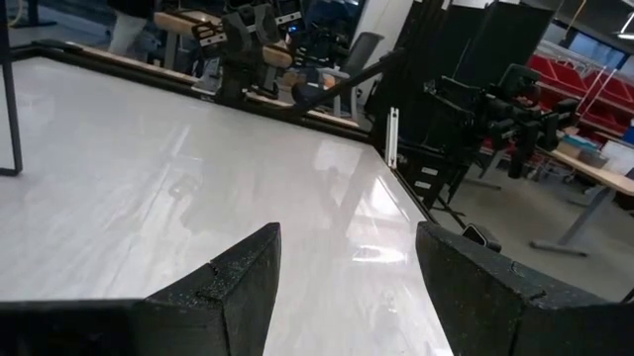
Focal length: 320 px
> Estimate the distance between the camera and the spot at column 22, row 82. Round it.
about 52 centimetres
> Let me know the depth of the spot at column 337, row 135. Round it.
about 80 centimetres
> Can you tell if the spot at column 398, row 243 is closer to the camera than the spot at column 522, row 288? Reply YES or NO.
NO
> Is it the spot at column 613, row 18 or the spot at column 209, row 255 that's farther from the camera?
the spot at column 613, row 18
> Tell me how far into the scene the spot at column 513, row 18 sits, measured from the camera. Round it.
about 254 centimetres
> Can you measure the spot at column 337, row 135 to the spot at column 613, row 18? Round it.
about 507 centimetres
> what is distance between the spot at column 22, row 82 and the spot at column 398, row 243
Round it.
about 65 centimetres
